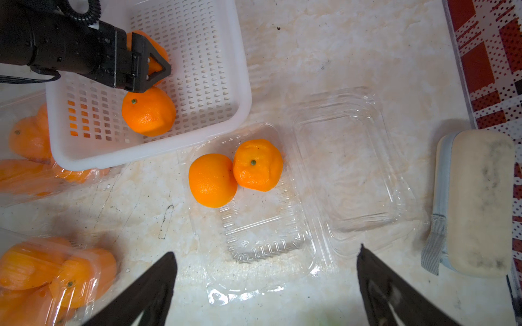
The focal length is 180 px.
Of the orange at [213, 184] and the container at [291, 231], which lies nearer to the camera?
orange

Give your best guess for how wide the orange at [213, 184] is. Use centimetres. Just the number.
6.2

the depth at the white basket (centimetres)? Just the number.
35.8

